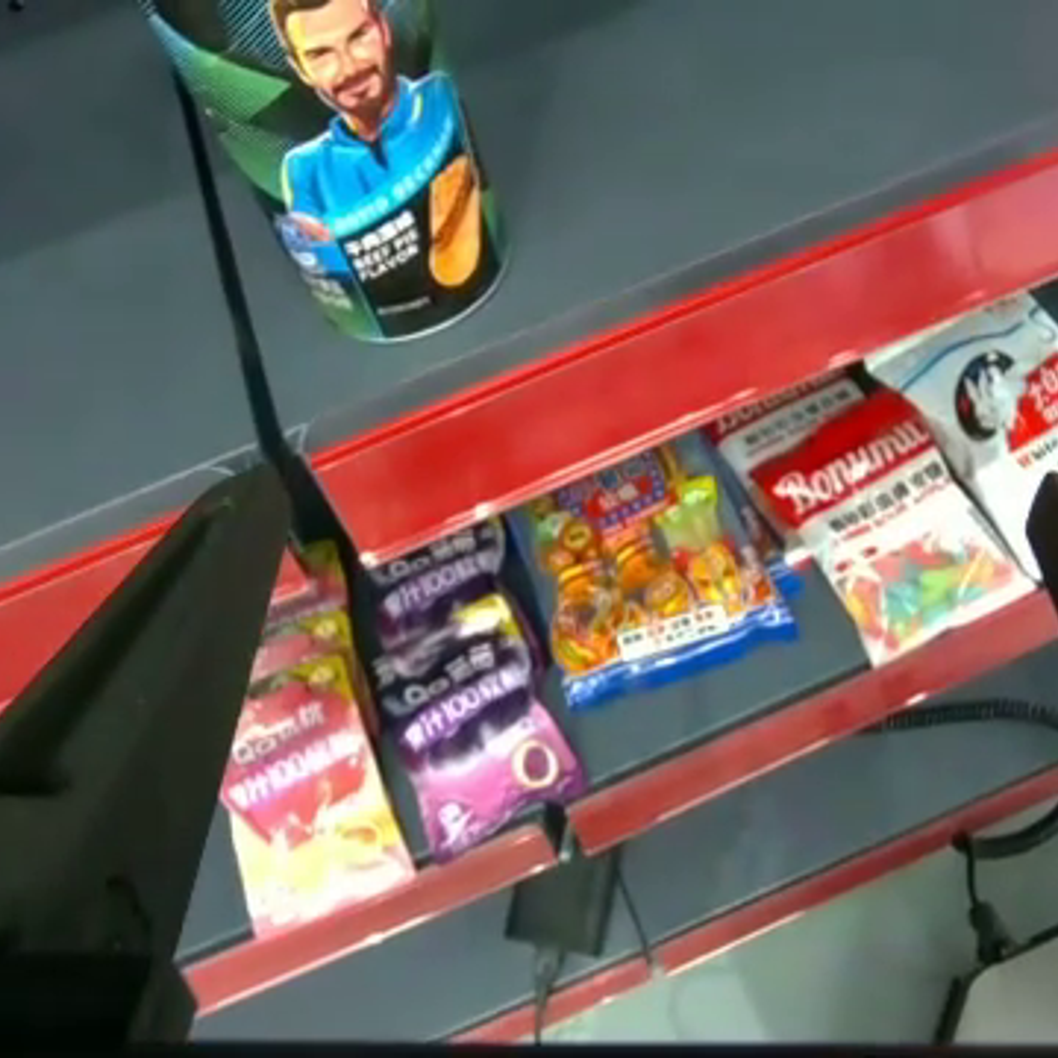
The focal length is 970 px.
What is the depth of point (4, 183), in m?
0.379
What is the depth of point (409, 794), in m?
0.643
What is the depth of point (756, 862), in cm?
97.6
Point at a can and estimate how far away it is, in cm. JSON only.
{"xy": [315, 77], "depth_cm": 22.2}
